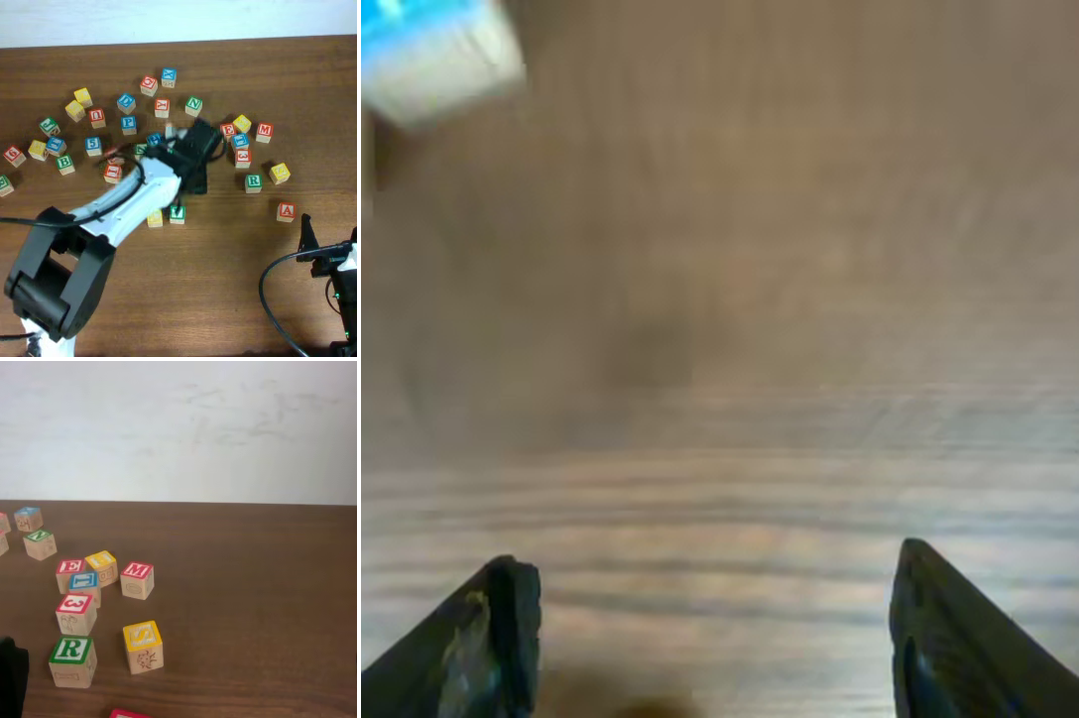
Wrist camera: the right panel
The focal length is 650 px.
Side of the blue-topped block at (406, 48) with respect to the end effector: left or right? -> left
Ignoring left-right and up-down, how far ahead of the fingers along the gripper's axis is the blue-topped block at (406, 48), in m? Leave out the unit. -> 0.047
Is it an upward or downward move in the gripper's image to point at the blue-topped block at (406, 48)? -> up
